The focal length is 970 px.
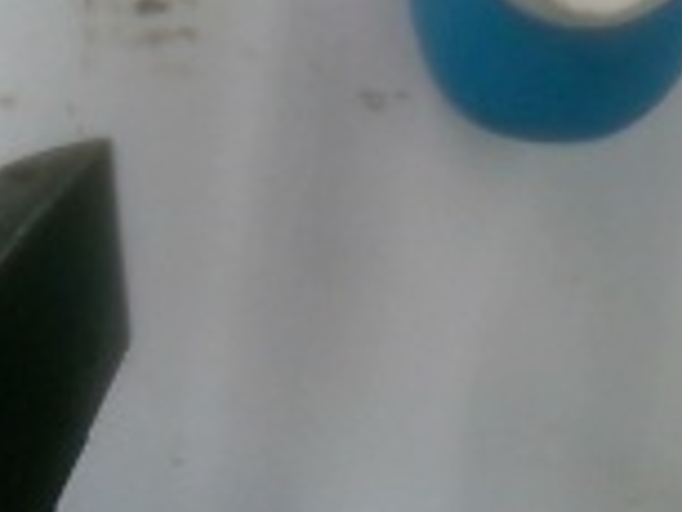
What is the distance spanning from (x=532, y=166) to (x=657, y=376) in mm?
83

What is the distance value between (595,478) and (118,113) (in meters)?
0.205

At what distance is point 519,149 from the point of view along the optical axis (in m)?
0.316

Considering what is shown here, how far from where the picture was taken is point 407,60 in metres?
0.313

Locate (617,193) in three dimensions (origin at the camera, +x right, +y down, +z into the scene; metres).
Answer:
(0.091, -0.021, 0.316)

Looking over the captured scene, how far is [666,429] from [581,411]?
0.029 m

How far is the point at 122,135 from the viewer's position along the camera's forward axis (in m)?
0.326

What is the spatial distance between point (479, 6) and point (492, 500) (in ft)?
0.785

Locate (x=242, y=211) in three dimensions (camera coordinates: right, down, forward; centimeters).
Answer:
(-3.3, -1.6, 32.8)

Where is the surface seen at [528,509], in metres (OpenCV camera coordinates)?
(0.065, 0.087, 0.342)

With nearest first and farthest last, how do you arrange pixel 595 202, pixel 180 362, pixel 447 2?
pixel 447 2, pixel 595 202, pixel 180 362

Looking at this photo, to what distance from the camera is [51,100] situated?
0.325 meters

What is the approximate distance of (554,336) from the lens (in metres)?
0.328

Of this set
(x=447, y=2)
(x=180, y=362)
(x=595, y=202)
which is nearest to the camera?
(x=447, y=2)

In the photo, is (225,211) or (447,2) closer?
(447,2)

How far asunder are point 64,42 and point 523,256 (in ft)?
0.557

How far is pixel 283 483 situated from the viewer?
0.347 meters

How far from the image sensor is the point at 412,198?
0.322 meters

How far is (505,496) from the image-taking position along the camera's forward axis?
0.341m

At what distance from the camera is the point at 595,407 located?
1.090 ft

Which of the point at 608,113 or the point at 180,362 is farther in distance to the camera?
the point at 180,362

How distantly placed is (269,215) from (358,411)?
0.245 ft
